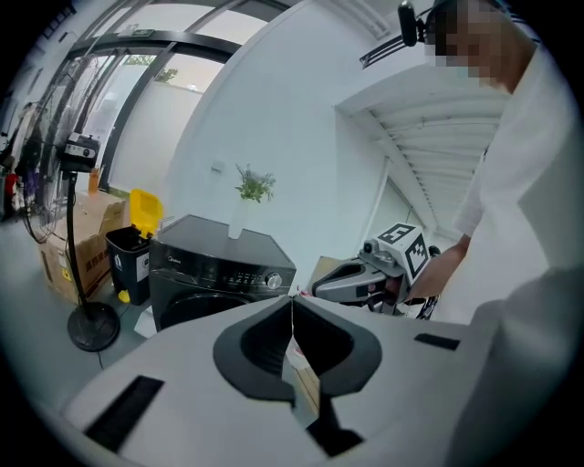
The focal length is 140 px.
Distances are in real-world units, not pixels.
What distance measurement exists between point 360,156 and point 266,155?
116.0 cm

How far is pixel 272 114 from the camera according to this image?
1000mm

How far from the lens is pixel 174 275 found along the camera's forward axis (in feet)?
1.307

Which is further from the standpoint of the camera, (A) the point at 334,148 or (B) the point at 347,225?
(B) the point at 347,225

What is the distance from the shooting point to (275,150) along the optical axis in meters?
1.110

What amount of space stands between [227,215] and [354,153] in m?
1.546

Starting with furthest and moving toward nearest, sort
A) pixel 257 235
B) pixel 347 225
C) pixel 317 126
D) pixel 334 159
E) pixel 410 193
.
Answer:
pixel 410 193, pixel 347 225, pixel 334 159, pixel 317 126, pixel 257 235

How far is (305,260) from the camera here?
157.5 cm

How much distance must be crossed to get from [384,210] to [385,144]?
1.034 meters

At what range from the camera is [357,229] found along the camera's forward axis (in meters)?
1.768

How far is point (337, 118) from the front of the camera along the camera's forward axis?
3.976 ft

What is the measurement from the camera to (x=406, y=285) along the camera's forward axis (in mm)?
157

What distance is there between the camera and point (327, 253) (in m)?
1.675

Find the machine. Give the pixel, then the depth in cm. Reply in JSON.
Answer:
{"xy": [219, 264], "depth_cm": 44.8}

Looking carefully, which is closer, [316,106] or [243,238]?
[243,238]

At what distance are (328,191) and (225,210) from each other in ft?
3.398

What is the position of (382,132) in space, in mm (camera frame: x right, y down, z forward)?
(1177, -1294, 1361)

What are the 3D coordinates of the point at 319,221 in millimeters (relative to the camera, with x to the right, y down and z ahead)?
(307, -122, 1491)
